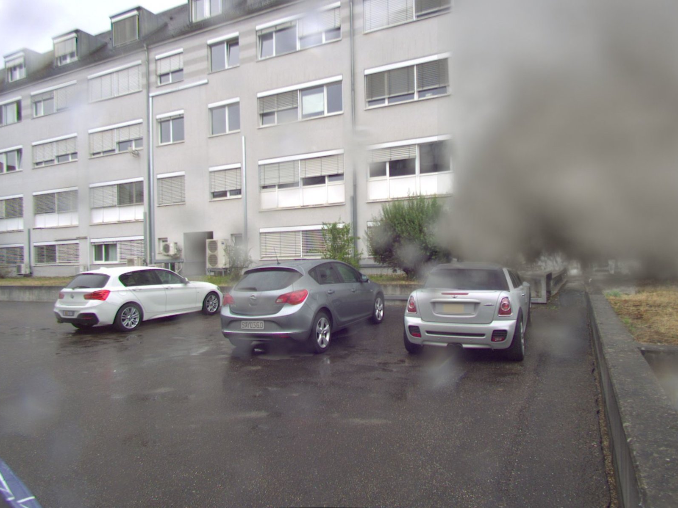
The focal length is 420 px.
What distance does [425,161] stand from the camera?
2177cm

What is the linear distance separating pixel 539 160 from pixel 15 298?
21.6 m

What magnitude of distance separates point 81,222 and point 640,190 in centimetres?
2661

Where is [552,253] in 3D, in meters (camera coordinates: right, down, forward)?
(7.30, -0.01, 14.70)

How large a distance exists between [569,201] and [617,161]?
71.1 inches

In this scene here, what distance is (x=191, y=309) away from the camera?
11105 millimetres

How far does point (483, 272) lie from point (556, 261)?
10.3m

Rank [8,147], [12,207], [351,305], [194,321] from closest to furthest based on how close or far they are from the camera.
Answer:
[351,305] < [194,321] < [8,147] < [12,207]

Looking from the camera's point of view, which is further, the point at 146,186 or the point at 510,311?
the point at 146,186

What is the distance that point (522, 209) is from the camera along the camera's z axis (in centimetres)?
1506

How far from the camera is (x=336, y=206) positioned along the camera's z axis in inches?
702

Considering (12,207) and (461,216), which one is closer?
(461,216)

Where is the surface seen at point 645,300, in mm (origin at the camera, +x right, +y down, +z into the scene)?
(4874, 719, 6887)

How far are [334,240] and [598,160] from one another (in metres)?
9.18

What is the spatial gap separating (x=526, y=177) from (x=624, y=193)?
2.96 metres

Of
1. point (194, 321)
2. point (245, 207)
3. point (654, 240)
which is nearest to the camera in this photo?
point (194, 321)

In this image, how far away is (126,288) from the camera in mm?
9403

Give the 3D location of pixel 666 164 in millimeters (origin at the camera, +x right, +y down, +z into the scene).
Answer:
(10212, -2706, 13500)

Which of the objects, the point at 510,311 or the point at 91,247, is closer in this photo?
the point at 510,311

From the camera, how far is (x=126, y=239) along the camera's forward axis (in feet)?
74.5

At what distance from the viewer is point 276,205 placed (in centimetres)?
1918

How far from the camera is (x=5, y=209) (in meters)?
27.2

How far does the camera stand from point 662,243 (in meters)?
13.5
